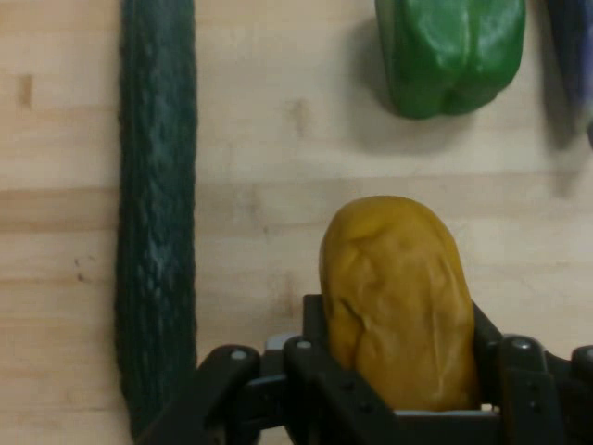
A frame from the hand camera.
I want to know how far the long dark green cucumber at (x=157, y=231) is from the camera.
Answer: 9.9 inches
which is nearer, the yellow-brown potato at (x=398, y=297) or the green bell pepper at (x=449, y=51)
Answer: the yellow-brown potato
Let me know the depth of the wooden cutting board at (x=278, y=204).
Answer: 11.3 inches
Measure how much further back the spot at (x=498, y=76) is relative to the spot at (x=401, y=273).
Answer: 3.8 inches
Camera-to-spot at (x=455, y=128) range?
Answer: 11.6 inches
